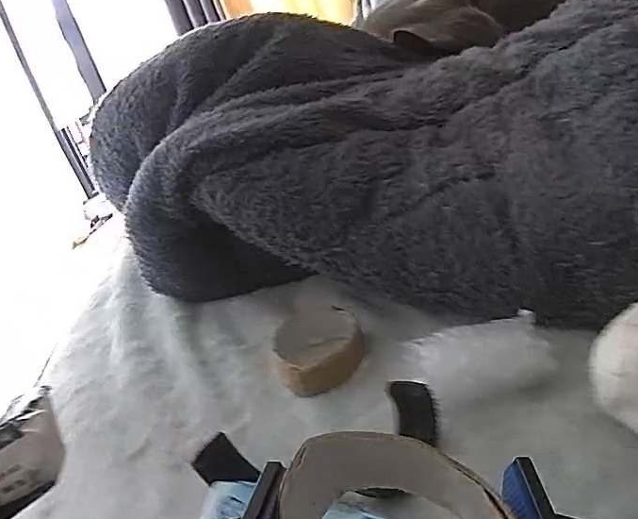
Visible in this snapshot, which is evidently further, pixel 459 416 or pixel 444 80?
pixel 444 80

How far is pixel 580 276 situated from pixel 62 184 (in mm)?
2411

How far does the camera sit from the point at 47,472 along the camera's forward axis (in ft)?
0.51

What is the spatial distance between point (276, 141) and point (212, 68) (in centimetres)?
12.8

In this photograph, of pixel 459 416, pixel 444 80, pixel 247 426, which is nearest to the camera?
pixel 459 416

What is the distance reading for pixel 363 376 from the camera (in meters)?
0.28

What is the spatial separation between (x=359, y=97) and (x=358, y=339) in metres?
0.15

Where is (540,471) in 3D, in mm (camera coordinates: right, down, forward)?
(82, 79, 194)

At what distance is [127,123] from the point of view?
1.424 ft

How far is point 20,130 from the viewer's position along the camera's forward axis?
208.1cm

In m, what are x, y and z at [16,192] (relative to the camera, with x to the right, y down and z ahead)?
(-1.143, -0.271, 1.960)

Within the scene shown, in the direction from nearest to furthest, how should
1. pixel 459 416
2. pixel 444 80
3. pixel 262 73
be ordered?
pixel 459 416 → pixel 444 80 → pixel 262 73

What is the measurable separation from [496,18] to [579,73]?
9.18 inches

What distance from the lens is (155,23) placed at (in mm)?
2208

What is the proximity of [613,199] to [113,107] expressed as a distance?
15.14 inches

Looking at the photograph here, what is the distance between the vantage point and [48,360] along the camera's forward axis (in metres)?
0.44

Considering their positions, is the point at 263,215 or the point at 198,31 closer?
the point at 263,215

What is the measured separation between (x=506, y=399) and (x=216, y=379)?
164mm

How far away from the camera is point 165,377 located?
13.19 inches

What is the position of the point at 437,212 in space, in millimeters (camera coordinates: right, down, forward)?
(58, -23, 282)

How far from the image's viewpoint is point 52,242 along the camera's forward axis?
2.08m

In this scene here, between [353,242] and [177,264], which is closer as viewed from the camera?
[353,242]

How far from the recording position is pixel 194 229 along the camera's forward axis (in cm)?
38.0
